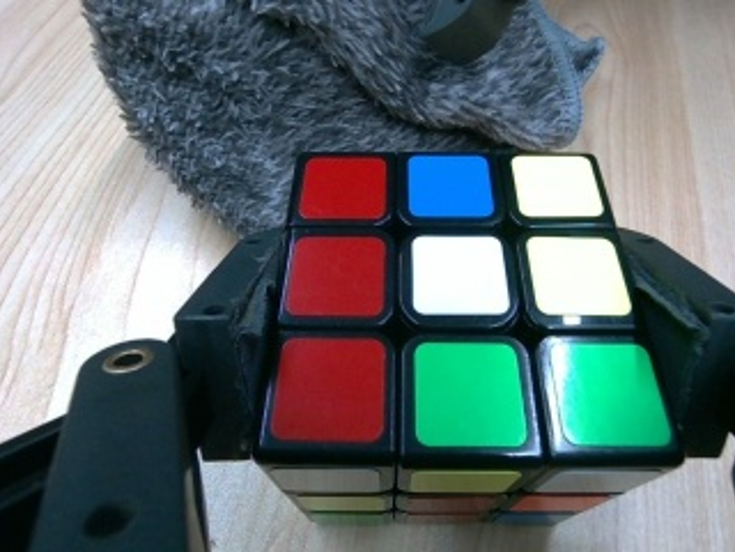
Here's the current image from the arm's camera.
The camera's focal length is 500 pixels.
**Pixel (x=623, y=242) is how far from the camera, in cm?**
About 7.8 cm.

**How far into the scene is pixel (x=60, y=155), counting from the camera, in cm?**
18.0 cm.

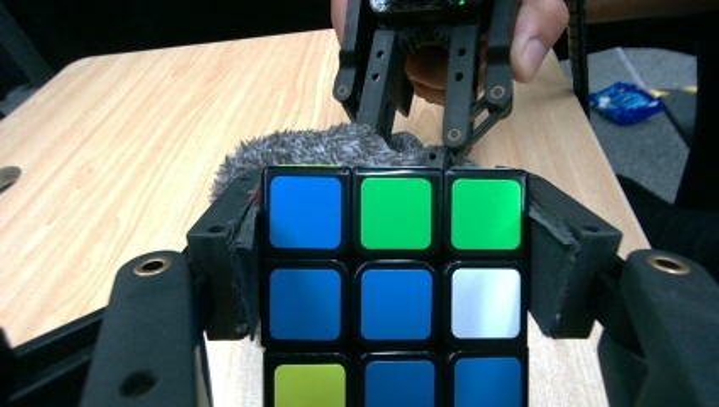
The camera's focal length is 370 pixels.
**Pixel (x=412, y=107) is how far from the camera, in cm?**
About 31.7 cm.

**How far into the scene is pixel (x=89, y=114), counting from the camera, in cm?**
40.1 cm.

